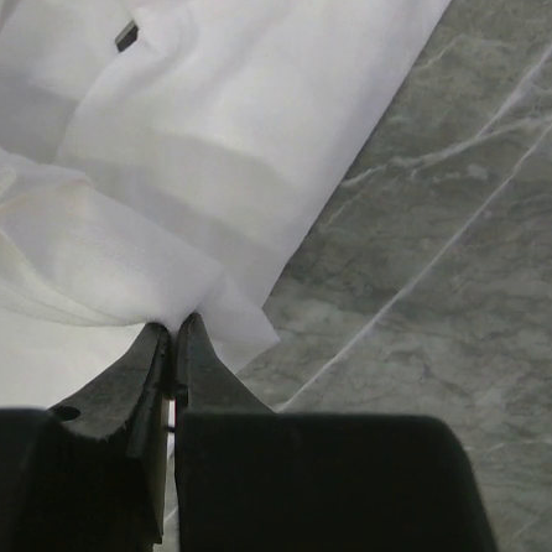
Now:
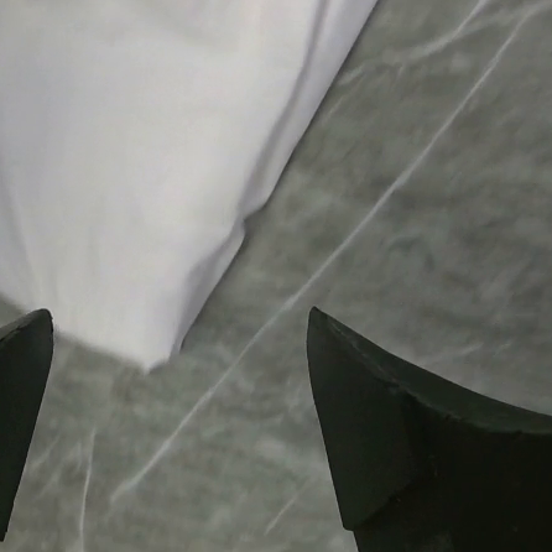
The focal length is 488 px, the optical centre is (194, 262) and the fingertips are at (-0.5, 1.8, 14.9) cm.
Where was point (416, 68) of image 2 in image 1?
[431, 171]
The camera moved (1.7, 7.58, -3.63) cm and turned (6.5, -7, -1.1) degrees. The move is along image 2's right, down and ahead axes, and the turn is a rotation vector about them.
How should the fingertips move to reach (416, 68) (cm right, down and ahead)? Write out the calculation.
Match in image 1: (431, 171)
Lens distortion: small
With the camera's turn undone = (431, 171) rotated by (-6.5, 7, 1.1) degrees = (507, 228)
Shift in y = 228 - 68 = 160 px
Pixels from centre = 228 - 262 = -34 px
Depth = (focal length * move down - pixels from centre * move ahead) / shift = (488 * 7.58 - (-34) * (-3.63)) / 160 = (3699.04 - 123.42) / 160 = 3575.62 / 160 = 22.3 cm
Right of the camera = (x - centre x) * depth / focal length = (416 - 194) * 22.3 / 488 = 10.1 cm
Down from the camera = (y - centre y) * depth / focal length = (68 - 262) * 22.3 / 488 = -8.9 cm
Offset = (right, down, depth) - fingertips = (10.1, -8.9, 22.3) - (-0.5, 1.8, 14.9) = (10.6, -10.7, 7.4) cm
If I closed now, would that point be between the fingertips? no
